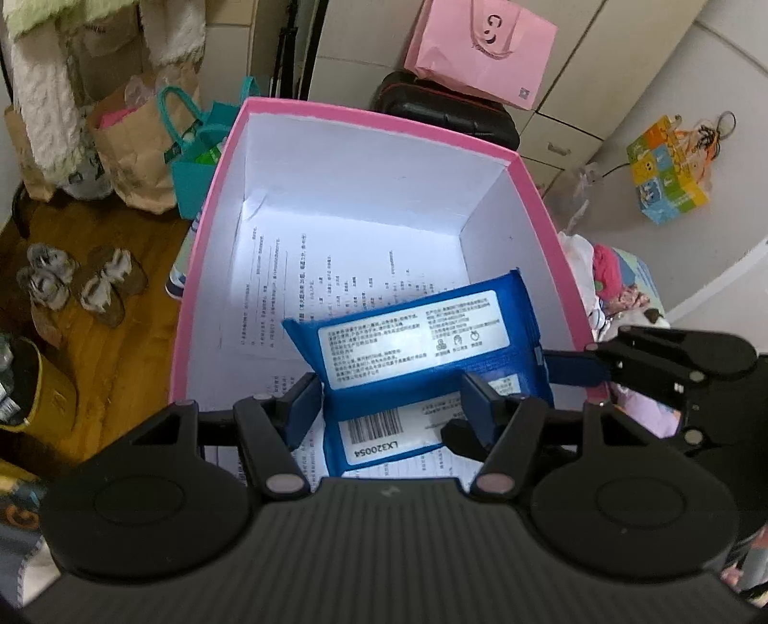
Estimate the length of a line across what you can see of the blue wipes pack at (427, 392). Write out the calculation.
Actual size ~ 6.5 cm
Endpoints: (404, 303), (441, 442)
Apparent size = sqrt((441 - 404)**2 + (442 - 303)**2) = 144 px
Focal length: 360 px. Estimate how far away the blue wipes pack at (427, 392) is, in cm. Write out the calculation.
Distance from the camera = focal length * actual size / apparent size = 360 * 6.5 / 144 = 16.2 cm
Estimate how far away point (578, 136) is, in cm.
101.1
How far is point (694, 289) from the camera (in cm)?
69.0
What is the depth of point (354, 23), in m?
0.67
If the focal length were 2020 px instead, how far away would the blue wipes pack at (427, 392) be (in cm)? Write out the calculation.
Distance from the camera = focal length * actual size / apparent size = 2020 * 6.5 / 144 = 91.2 cm
